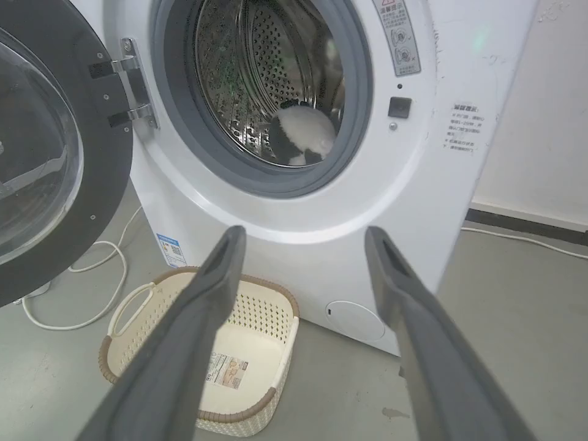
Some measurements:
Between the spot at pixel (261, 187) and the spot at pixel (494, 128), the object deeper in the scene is the spot at pixel (261, 187).
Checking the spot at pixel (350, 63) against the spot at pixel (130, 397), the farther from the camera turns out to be the spot at pixel (350, 63).
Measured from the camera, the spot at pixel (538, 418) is forty-nine centimetres away.
